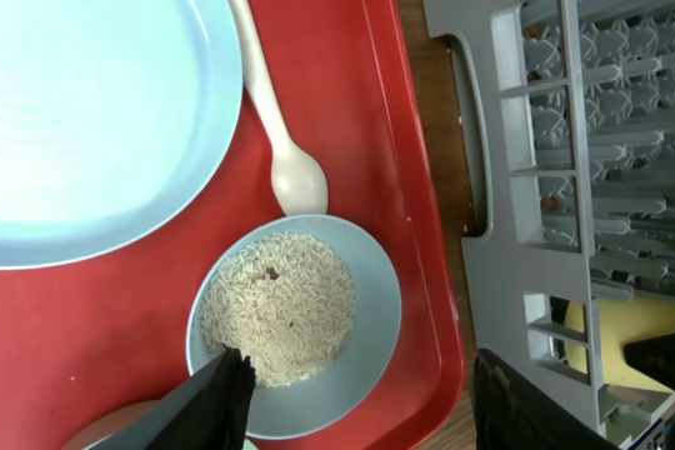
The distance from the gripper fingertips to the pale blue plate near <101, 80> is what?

About 0.193 m from the pale blue plate near <101, 80>.

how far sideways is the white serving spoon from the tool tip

Roughly 0.038 m left.

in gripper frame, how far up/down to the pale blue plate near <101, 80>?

The gripper's vertical error to the pale blue plate near <101, 80>, expressed in its own frame, is 0.050 m up.

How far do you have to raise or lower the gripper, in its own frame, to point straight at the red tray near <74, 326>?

The TCP, moving up or down in the tool frame to center on the red tray near <74, 326>, needs to go 0.062 m down.

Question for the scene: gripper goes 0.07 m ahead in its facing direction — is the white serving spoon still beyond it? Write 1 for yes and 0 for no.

1

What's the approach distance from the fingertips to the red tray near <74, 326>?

About 0.088 m, forward only.

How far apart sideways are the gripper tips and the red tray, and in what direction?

Close to 0.144 m left.

